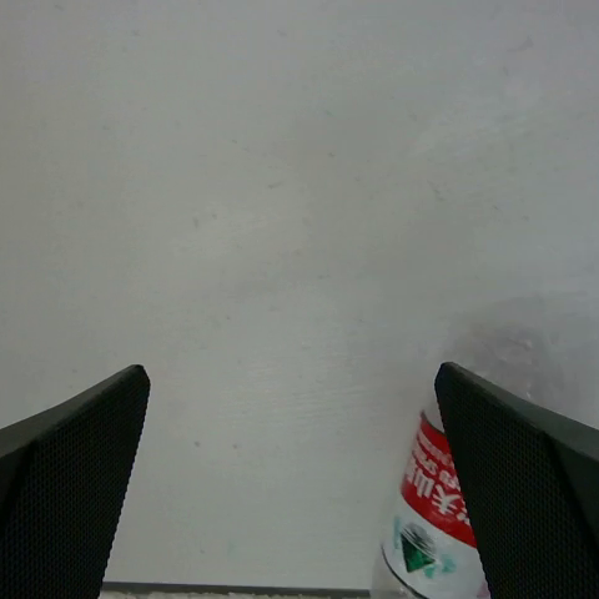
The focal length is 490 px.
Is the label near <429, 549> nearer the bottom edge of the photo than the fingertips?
yes

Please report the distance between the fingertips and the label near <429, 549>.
15.0cm

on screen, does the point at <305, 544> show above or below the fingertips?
below

